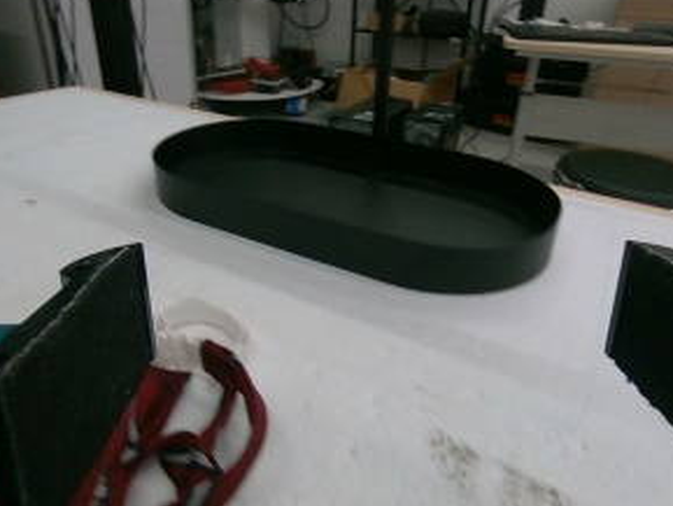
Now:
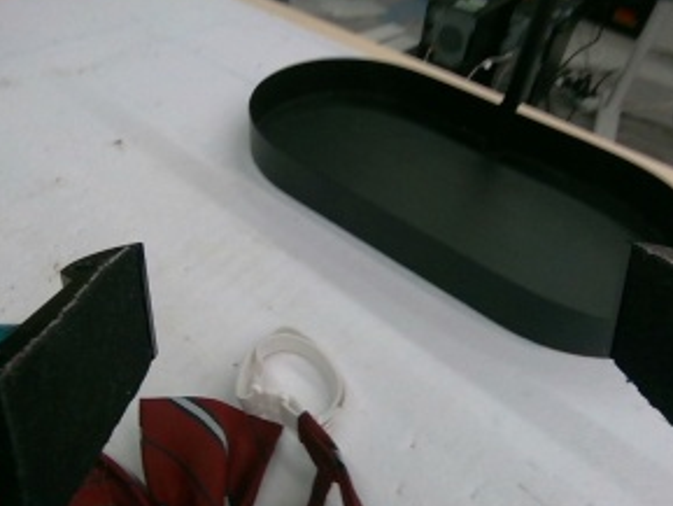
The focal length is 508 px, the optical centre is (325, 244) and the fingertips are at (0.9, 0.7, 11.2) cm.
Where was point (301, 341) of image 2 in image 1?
[206, 307]
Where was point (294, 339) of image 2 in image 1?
[200, 306]
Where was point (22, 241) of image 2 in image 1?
out of view
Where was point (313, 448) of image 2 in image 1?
[216, 367]
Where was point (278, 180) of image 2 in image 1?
[183, 210]
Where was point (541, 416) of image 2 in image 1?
[433, 339]
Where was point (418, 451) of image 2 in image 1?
[321, 377]
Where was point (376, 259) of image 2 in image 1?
[276, 254]
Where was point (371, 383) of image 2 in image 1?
[275, 335]
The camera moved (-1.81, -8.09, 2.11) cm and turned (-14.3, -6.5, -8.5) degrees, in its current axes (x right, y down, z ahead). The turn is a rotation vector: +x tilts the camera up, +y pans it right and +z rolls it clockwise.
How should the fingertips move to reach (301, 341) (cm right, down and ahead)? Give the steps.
Match in image 1: (206, 307)
Lens distortion: small
With the camera's turn undone = (206, 307) rotated by (14.3, 6.5, 8.5) degrees = (267, 166)
Parallax in y = 166 - 341 = -175 px
Pixels from centre = 166 - 244 = -78 px
Depth = (focal length · move down - pixels from centre · move ahead) / parallax = (508 · (-8.09) - (-78) · 2.11) / (-175) = (-4109.72 - (-164.58)) / (-175) = -3945.14 / (-175) = 22.5 cm
Right of the camera = (x - centre x) · depth / focal length = (301 - 325) · 22.5 / 508 = -1.1 cm
Down from the camera = (y - centre y) · depth / focal length = (341 - 244) · 22.5 / 508 = 4.3 cm
From the fingertips = (right, down, depth) - fingertips = (-1.1, 4.3, 22.5) - (0.9, 0.7, 11.2) = (-2.0, 3.6, 11.3) cm
Would closing now pinch that exact spot? no
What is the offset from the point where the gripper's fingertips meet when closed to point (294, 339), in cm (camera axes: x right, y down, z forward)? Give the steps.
Match in image 1: (200, 306)
Lens distortion: small
With the camera's turn undone = (200, 306) rotated by (14.3, 6.5, 8.5) degrees = (261, 164)
Parallax in y = 164 - 339 = -175 px
Pixels from centre = 164 - 244 = -80 px
Depth = (focal length · move down - pixels from centre · move ahead) / parallax = (508 · (-8.09) - (-80) · 2.11) / (-175) = (-4109.72 - (-168.8)) / (-175) = -3940.92 / (-175) = 22.5 cm
Right of the camera = (x - centre x) · depth / focal length = (294 - 325) · 22.5 / 508 = -1.4 cm
Down from the camera = (y - centre y) · depth / focal length = (339 - 244) · 22.5 / 508 = 4.2 cm
From the fingertips = (right, down, depth) - fingertips = (-1.4, 4.2, 22.5) - (0.9, 0.7, 11.2) = (-2.3, 3.5, 11.3) cm
Would closing now pinch that exact spot? no
